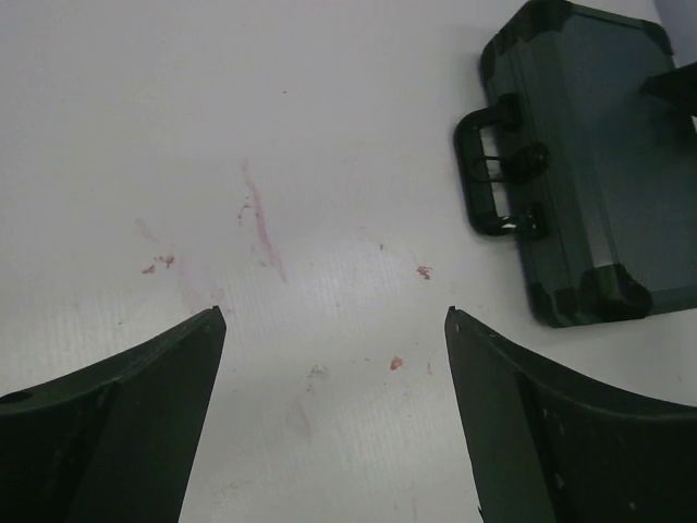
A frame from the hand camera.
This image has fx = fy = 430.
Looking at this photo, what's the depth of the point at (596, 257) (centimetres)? 36.7 cm.
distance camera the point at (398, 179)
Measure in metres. The point at (398, 179) sits about 0.423 m away.
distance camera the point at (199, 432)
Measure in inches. Roughly 4.9 in from the viewpoint.
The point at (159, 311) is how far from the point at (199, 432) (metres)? Approximately 0.218 m.
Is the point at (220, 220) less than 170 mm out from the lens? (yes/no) no
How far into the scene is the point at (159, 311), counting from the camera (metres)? The camera is 0.318 m from the point at (159, 311).
